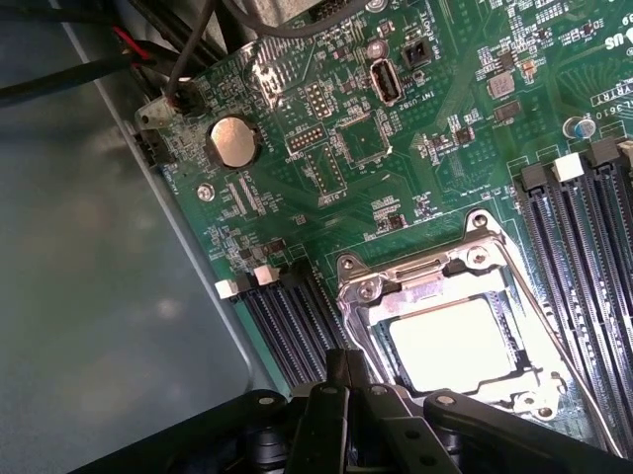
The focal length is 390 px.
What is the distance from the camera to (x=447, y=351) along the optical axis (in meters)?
0.164

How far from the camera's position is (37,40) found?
0.460ft

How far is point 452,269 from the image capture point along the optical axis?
156 mm

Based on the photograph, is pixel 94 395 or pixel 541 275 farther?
pixel 541 275

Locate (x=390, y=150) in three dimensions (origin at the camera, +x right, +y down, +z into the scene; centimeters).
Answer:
(2.9, -3.5, 15.0)

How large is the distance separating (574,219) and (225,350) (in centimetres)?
15.3

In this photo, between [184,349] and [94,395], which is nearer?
[94,395]

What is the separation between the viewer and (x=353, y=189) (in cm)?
15.8

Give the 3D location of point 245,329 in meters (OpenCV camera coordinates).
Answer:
(-0.035, 0.044, 0.193)

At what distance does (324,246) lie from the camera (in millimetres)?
170

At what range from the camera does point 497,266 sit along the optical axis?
0.149 metres

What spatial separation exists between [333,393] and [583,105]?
12.5 cm

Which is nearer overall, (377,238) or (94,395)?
(94,395)

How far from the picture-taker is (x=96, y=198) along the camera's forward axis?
14.1 centimetres

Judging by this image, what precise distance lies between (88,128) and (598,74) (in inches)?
7.17

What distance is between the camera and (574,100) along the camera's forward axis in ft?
0.427
